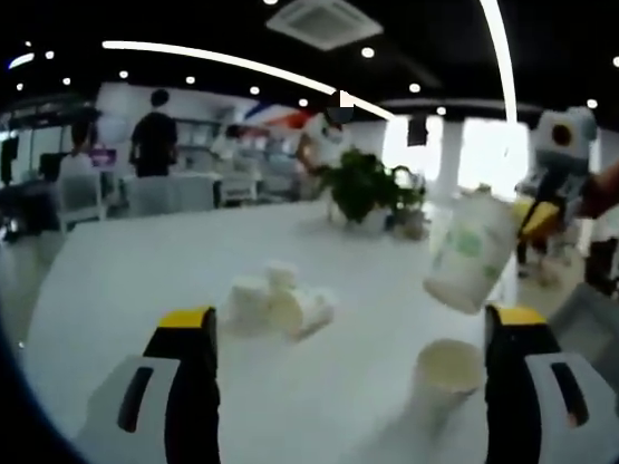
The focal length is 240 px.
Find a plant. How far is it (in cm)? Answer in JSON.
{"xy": [363, 185], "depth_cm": 79.0}
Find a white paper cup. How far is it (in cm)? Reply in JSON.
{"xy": [450, 364], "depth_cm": 16.7}
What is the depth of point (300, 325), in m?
0.31
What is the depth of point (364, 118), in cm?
622.1
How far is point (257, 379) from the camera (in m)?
0.21
